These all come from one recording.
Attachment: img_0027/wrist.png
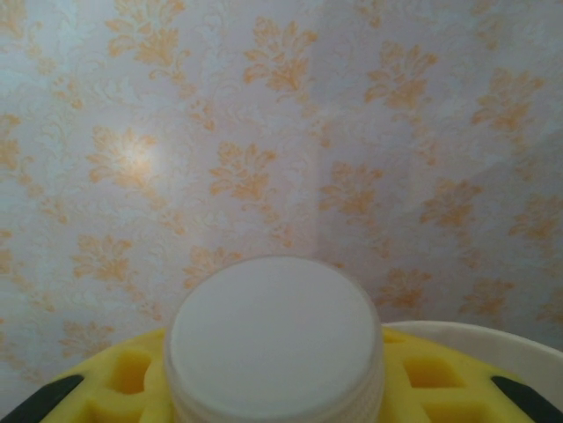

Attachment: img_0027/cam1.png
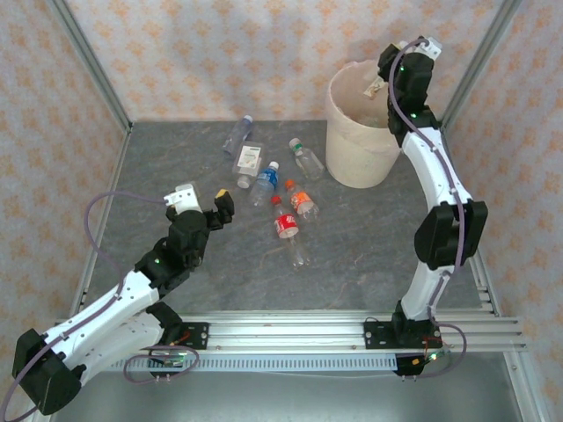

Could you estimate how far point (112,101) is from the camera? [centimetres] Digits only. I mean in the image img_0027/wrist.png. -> 25
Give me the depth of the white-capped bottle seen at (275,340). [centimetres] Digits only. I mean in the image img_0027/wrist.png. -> 5
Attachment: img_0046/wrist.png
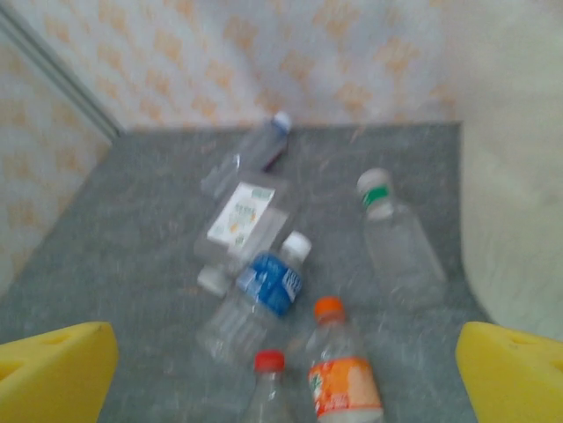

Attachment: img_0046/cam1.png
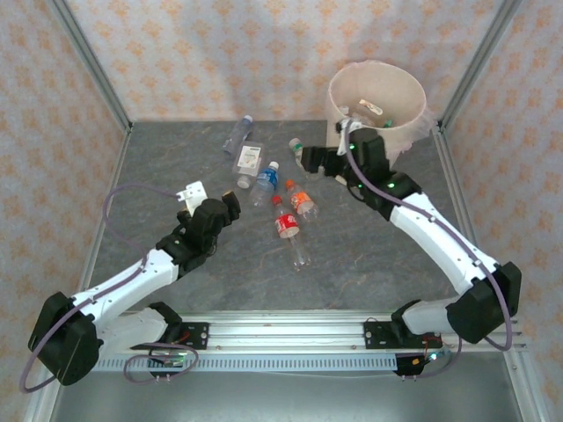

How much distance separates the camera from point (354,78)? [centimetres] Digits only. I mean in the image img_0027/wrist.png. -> 26
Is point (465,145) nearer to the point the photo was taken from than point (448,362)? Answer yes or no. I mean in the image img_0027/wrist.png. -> No
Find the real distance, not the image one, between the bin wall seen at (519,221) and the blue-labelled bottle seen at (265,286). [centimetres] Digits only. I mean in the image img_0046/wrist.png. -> 24
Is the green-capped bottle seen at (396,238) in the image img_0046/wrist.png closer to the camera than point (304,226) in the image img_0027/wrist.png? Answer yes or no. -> No
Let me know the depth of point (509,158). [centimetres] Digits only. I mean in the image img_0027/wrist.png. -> 30
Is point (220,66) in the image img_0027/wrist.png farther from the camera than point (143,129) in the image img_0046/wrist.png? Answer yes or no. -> No
